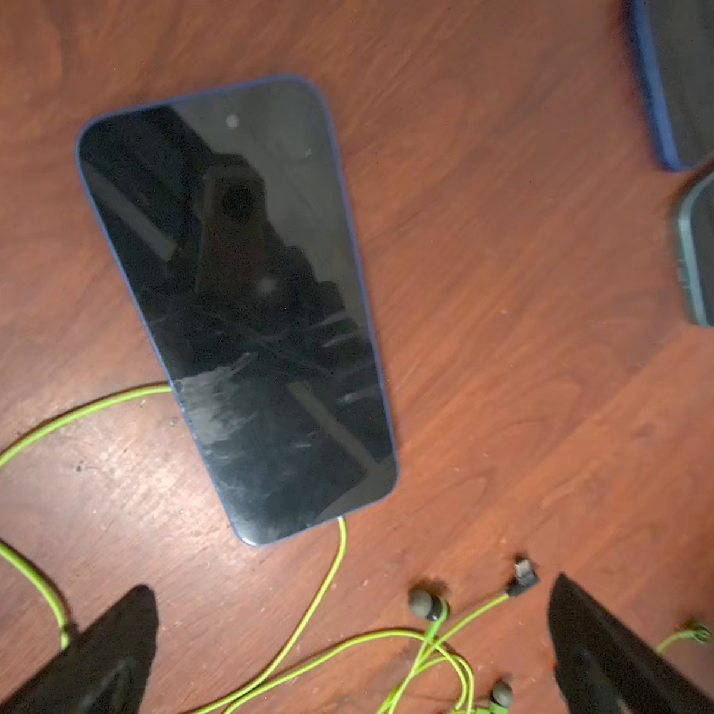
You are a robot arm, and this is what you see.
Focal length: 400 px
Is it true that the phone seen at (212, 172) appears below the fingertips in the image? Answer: No.
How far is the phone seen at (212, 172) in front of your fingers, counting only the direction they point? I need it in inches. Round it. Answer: 3 inches ahead.
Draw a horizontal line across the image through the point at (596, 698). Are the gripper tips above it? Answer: Yes.
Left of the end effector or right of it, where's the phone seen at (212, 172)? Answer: The phone seen at (212, 172)? left.
